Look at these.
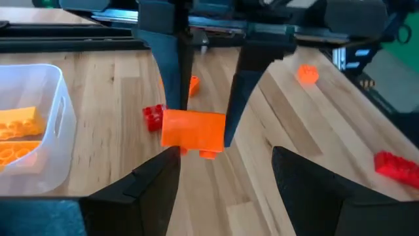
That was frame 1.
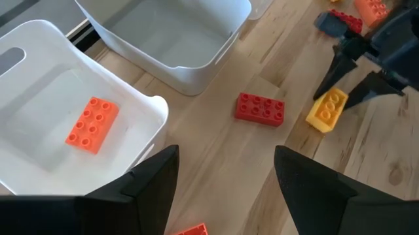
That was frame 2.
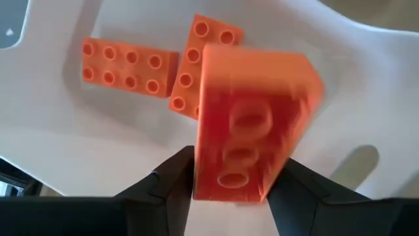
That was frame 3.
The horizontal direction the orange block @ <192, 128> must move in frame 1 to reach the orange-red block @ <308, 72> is right.
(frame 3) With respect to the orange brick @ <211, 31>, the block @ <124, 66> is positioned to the left in the frame.
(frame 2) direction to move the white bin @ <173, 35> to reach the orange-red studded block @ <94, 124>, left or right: left
